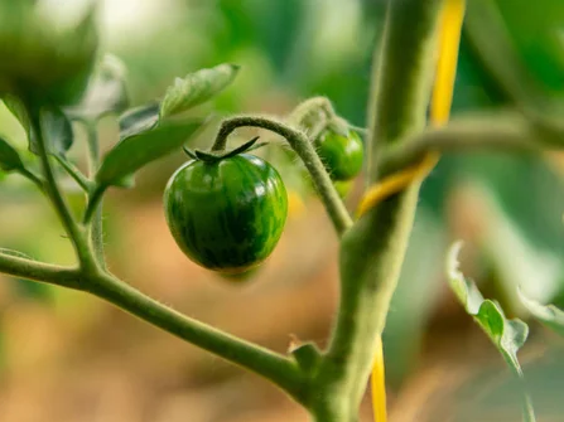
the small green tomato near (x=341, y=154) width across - 0.6 in
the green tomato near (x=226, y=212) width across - 1.2 in
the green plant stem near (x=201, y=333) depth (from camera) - 11.4 in
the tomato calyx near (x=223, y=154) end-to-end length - 0.8 in
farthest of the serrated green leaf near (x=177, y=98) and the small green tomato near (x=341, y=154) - The small green tomato
